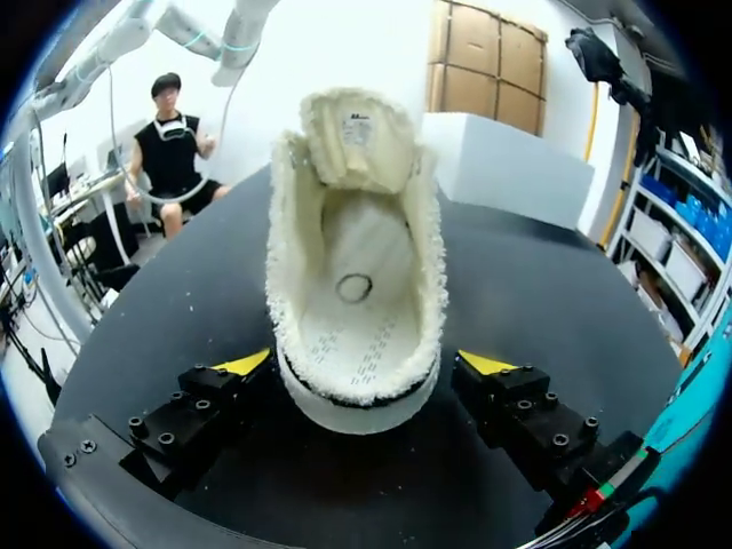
For this image, determine the depth of the spot at pixel (444, 427). Measure in m. 0.09 m.
From where this photo was taken, how far away is the spot at pixel (363, 345), in m? 0.12 m.
The spot at pixel (180, 206) to the spot at pixel (486, 376), how far, in m? 1.45 m.
which is deeper the spot at pixel (486, 376) or the spot at pixel (532, 310) The spot at pixel (532, 310).
What distance separates the spot at pixel (180, 206) from the camera, in m? 0.99 m.
